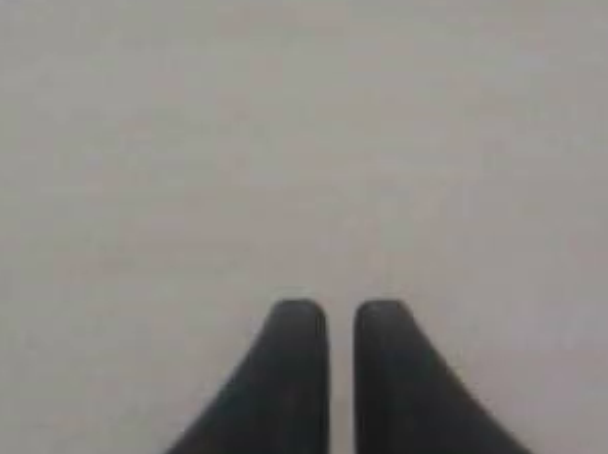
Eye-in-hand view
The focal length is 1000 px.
Input: What depth would a depth sensor at the camera report for the point at (322, 242)? Say it as you would aloud.
Output: Forty-one centimetres.
Input: What depth would a depth sensor at the camera report for the point at (428, 39)? Say it as you would aloud.
Output: Fifty-four centimetres.
Input: What depth would a depth sensor at the camera report for the point at (402, 156)? Say it as you would aloud.
Output: Forty-five centimetres.
Input: What depth would a depth sensor at the camera report for the point at (469, 262)? Say it as you would aloud.
Output: Thirty-nine centimetres.
Input: What depth would a depth sensor at the camera report for the point at (224, 407)? Say it as you would aloud.
Output: Nine centimetres.
